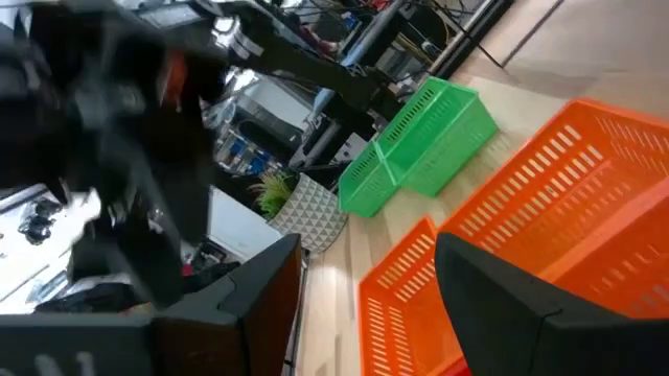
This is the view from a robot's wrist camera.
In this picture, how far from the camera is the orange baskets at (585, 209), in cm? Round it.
27 cm

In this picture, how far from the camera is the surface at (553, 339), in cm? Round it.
6 cm

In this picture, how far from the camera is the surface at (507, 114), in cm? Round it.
46 cm

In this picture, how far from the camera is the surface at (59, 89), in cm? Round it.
18 cm

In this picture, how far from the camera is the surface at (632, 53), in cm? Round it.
33 cm

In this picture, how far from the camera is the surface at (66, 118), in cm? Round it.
18 cm

